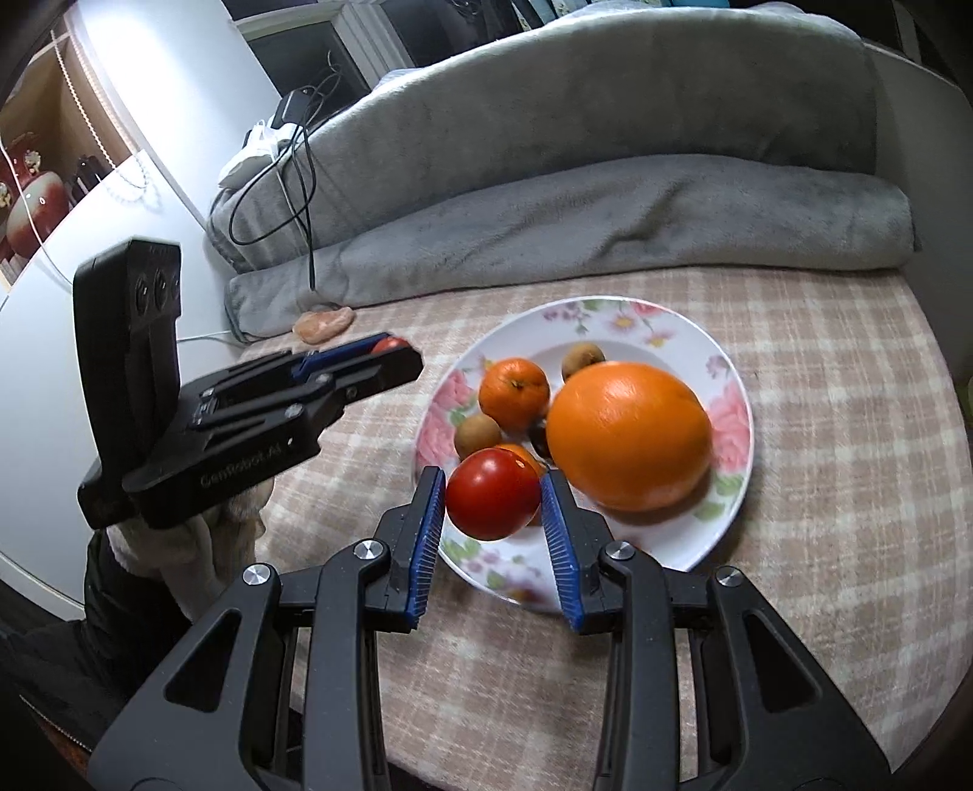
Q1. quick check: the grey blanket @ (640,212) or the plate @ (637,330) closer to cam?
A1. The plate is closer.

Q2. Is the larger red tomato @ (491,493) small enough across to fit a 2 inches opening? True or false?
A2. true

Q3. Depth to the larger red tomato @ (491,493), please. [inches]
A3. Somewhere near 4.5 inches.

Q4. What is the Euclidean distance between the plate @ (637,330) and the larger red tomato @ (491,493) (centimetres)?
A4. 14.3 centimetres

